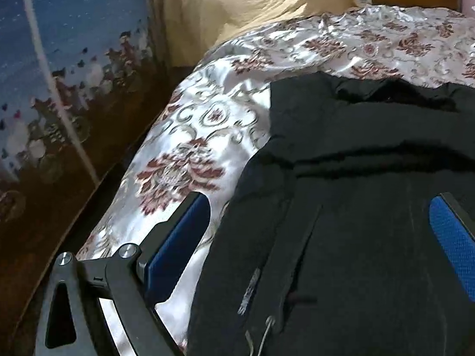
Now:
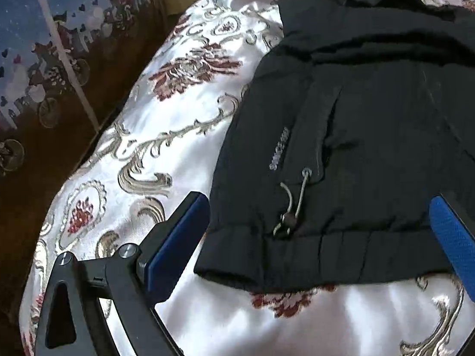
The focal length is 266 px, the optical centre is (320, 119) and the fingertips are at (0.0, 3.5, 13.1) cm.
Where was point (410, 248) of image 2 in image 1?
out of view
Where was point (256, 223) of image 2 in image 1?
out of view
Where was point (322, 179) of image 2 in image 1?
[282, 331]
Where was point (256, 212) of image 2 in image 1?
out of view
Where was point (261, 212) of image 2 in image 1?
out of view
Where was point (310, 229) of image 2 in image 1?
out of view
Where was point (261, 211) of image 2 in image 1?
[227, 355]
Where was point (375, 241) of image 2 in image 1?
out of view
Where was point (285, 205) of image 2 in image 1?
[247, 354]
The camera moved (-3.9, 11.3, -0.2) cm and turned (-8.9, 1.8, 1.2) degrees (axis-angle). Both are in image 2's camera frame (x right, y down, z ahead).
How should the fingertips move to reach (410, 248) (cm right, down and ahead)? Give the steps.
Same point in image 1: out of view, so can't triangulate
Estimated depth ≈ 15.0 cm
Right of the camera ≈ 5.8 cm
Down from the camera ≈ 8.3 cm
Offset = (right, down, depth) − fingertips = (5.8, 8.3, 15.0) − (0.0, 3.5, 13.1) = (5.8, 4.8, 1.9) cm
Between the fingers? no
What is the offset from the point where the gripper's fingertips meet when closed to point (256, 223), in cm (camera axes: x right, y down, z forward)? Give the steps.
Same point in image 1: out of view, so can't triangulate
Estimated depth ≈ 16.4 cm
Right of the camera ≈ -4.2 cm
Down from the camera ≈ 6.9 cm
Offset = (right, down, depth) − fingertips = (-4.2, 6.9, 16.4) − (0.0, 3.5, 13.1) = (-4.2, 3.4, 3.3) cm
Between the fingers? no
